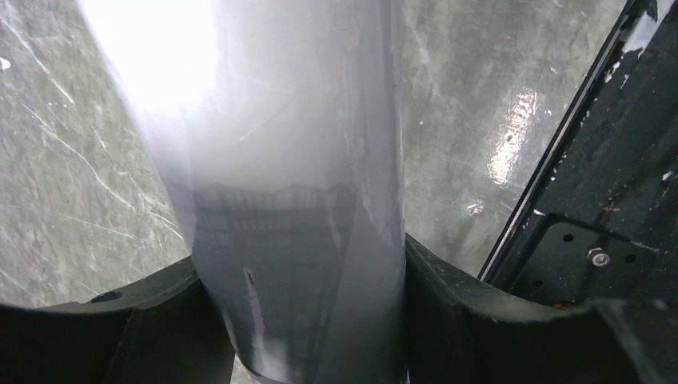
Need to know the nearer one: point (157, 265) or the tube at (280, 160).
the tube at (280, 160)
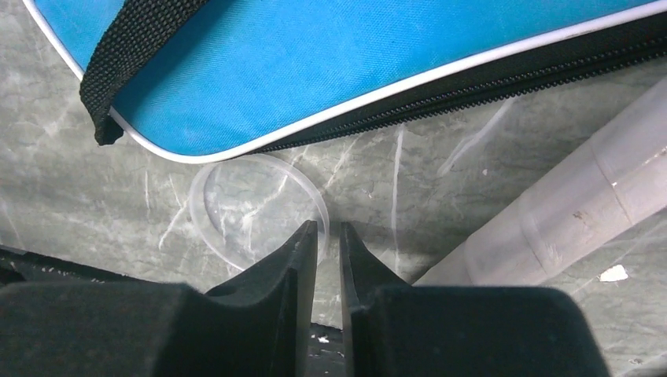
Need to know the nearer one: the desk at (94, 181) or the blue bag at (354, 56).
the blue bag
